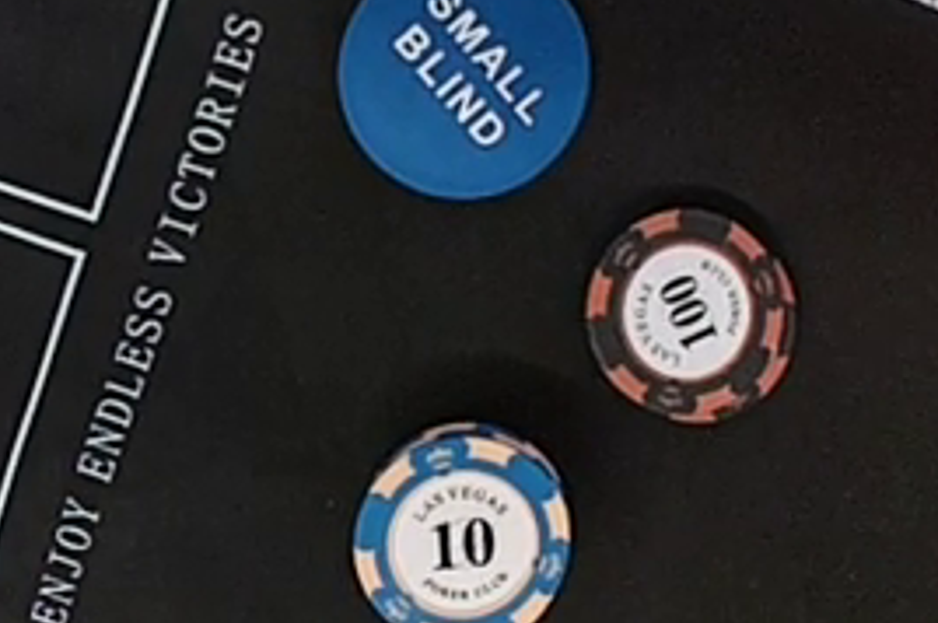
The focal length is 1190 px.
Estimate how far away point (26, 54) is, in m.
0.23
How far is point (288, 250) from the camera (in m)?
0.23
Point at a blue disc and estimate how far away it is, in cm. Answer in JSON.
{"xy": [463, 75], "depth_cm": 22.5}
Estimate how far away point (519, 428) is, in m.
0.23
